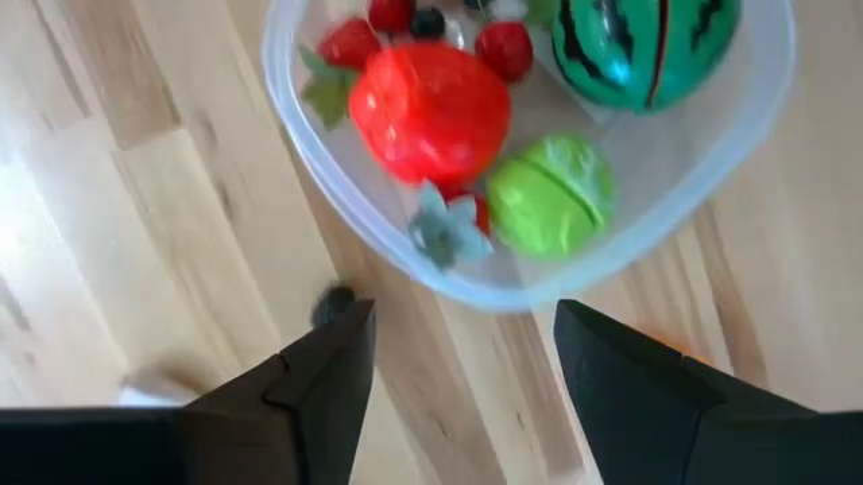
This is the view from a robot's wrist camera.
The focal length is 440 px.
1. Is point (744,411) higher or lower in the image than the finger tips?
lower
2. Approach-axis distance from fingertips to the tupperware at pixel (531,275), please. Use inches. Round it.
4
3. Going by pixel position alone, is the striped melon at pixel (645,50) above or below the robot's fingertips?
above
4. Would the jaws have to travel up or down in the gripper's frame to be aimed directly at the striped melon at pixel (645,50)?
up
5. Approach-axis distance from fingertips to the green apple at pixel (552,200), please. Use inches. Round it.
3
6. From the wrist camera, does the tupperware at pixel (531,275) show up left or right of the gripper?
right
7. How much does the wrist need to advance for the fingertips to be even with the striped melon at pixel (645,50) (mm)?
66
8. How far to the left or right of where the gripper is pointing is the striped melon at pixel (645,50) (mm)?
62 to the right
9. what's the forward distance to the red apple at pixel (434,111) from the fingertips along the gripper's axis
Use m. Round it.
0.06
